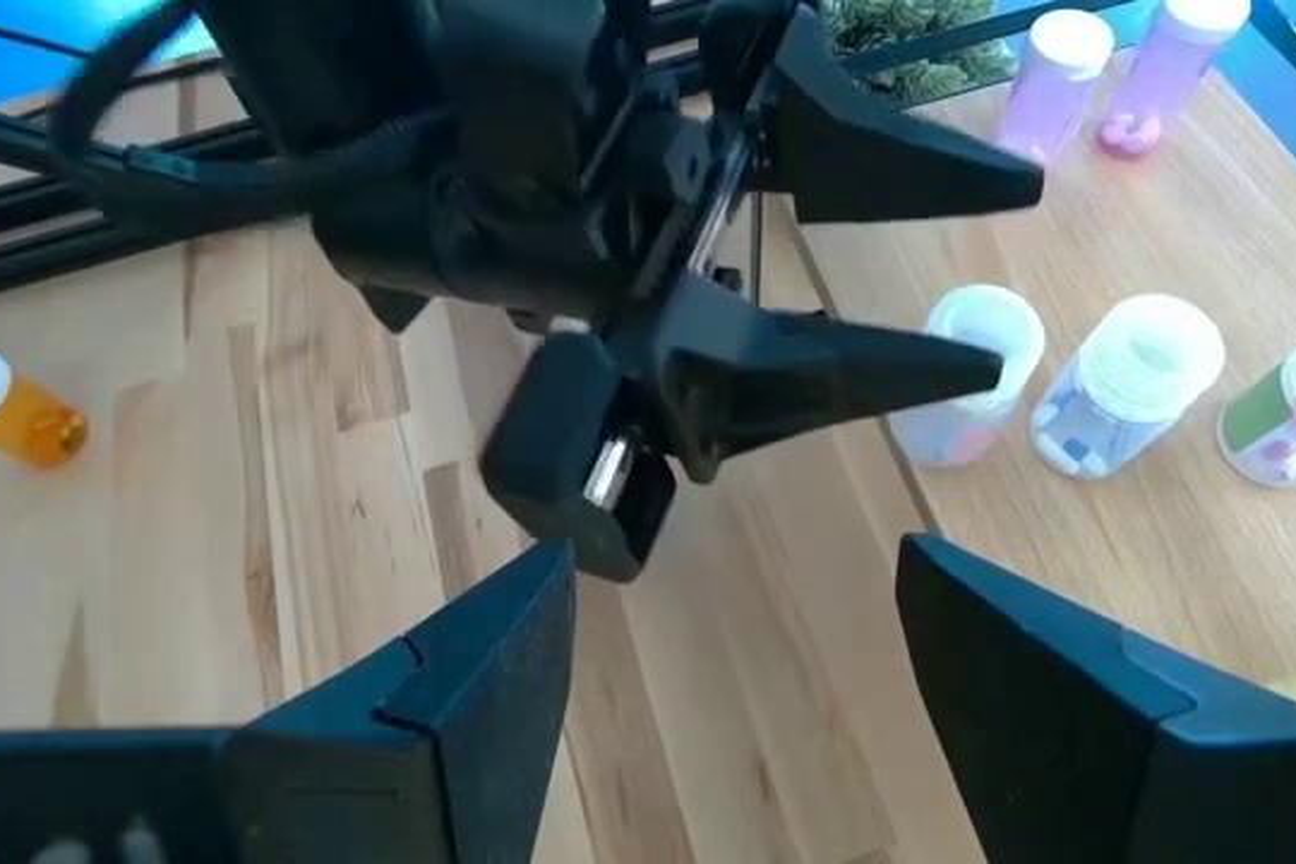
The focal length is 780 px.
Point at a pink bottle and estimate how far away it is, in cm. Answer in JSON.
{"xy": [1126, 140], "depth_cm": 30.8}
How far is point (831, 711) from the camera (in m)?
0.368
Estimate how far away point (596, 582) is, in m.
0.402
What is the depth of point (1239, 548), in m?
0.243
